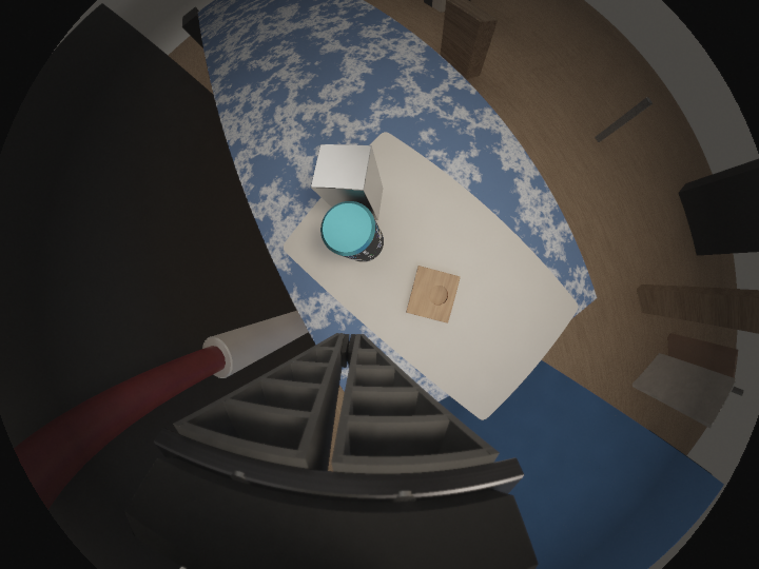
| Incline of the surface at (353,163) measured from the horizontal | 0 deg |
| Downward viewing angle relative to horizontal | 84 deg |
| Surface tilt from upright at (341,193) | 1 deg |
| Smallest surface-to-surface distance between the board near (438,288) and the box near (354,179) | 98 mm |
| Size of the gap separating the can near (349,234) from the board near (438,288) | 62 mm |
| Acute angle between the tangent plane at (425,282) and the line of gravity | 89 deg |
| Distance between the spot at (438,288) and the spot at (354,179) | 216 mm |
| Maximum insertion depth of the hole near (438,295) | 7 mm |
